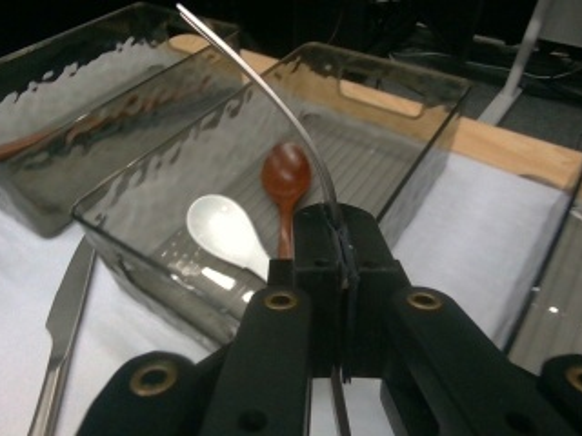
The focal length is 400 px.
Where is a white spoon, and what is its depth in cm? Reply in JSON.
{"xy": [219, 226], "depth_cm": 28.8}
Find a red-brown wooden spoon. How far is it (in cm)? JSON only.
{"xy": [286, 175], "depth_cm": 32.0}
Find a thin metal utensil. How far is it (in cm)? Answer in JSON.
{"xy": [64, 317], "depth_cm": 25.6}
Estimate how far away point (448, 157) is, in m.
0.346
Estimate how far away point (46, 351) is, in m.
0.245
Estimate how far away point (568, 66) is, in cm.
165.5
